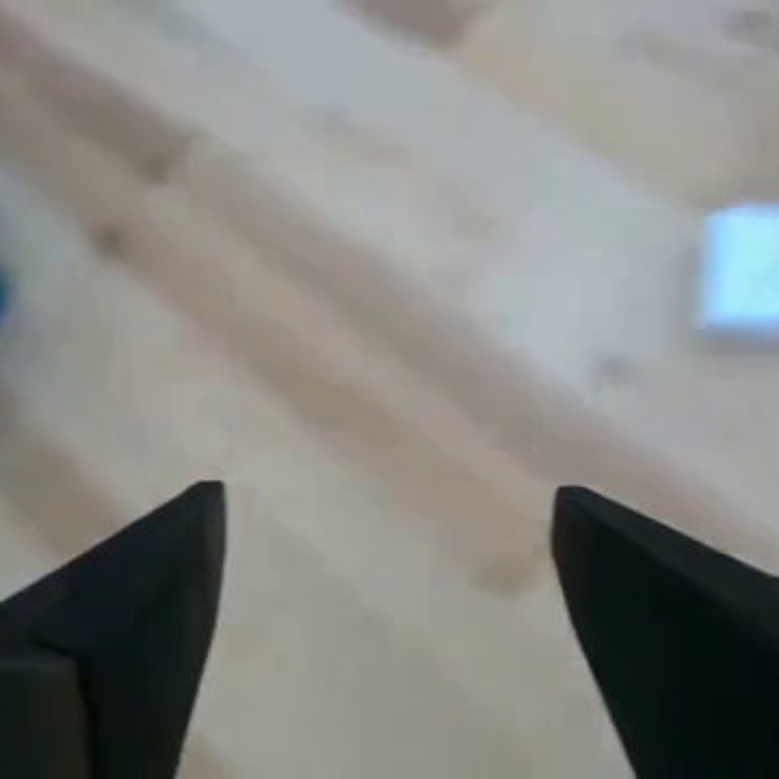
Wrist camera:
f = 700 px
* **depth to the white plug-like block near [764, 269]:** 10.2 inches.
* **sideways and up-down gripper shift to the white plug-like block near [764, 269]:** 6.0 inches to the right / 0.3 inches up.
